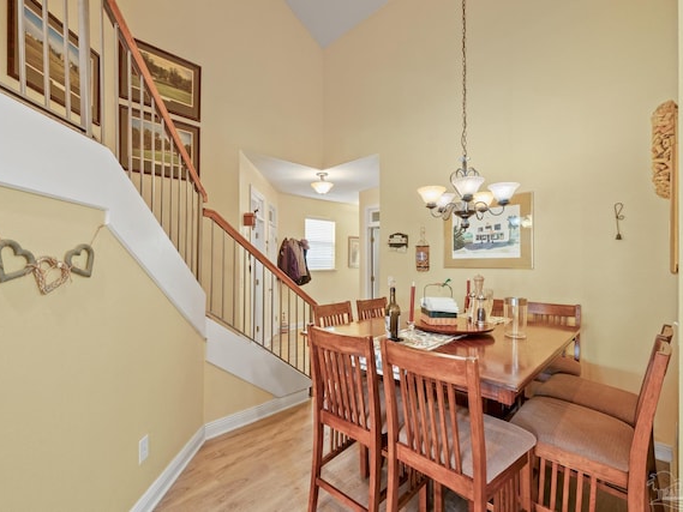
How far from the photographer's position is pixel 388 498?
1.43m

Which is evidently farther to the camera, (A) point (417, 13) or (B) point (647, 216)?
(A) point (417, 13)

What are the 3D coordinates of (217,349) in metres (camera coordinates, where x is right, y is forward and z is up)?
(-0.94, 2.46, -0.71)

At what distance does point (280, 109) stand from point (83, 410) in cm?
377

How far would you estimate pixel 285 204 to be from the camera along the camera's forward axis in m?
5.90

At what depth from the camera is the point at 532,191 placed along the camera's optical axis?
2884 millimetres

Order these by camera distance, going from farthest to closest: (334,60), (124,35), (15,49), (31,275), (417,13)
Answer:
(334,60) > (417,13) > (15,49) > (124,35) > (31,275)

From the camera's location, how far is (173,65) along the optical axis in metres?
3.21

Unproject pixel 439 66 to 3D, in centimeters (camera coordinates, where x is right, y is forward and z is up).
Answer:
(103, 350, 199)

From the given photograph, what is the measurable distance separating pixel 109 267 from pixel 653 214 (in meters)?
3.35

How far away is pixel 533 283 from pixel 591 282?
0.39 metres

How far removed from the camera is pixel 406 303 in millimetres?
3789

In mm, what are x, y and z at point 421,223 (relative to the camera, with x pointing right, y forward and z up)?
(866, 3618, 352)

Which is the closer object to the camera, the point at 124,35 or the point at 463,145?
the point at 124,35

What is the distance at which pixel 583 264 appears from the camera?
264cm

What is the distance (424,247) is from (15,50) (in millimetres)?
3554

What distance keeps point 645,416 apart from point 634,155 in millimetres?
2059

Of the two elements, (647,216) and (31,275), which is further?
(647,216)

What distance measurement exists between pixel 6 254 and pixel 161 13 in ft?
10.7

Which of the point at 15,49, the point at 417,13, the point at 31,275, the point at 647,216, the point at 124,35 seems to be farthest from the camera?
the point at 417,13

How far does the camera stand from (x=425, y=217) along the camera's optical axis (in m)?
3.58

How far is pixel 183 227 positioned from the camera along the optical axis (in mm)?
3139

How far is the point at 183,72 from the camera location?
10.7ft
